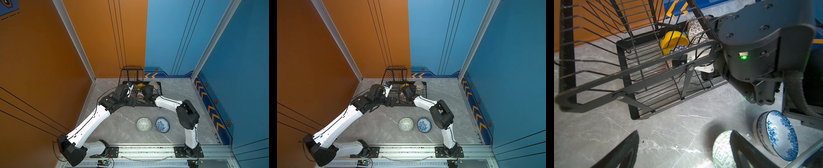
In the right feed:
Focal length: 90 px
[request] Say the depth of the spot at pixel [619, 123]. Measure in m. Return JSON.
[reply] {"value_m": 0.320}
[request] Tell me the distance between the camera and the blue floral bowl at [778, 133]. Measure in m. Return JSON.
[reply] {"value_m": 0.303}
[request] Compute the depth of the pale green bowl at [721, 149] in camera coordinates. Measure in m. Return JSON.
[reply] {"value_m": 0.307}
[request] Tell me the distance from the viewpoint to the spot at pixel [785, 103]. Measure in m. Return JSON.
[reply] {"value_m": 0.113}
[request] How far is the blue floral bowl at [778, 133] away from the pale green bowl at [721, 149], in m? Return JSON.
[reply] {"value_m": 0.188}
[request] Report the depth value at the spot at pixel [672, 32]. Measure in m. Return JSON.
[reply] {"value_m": 0.313}
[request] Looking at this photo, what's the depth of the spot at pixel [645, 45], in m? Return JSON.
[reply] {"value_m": 0.412}
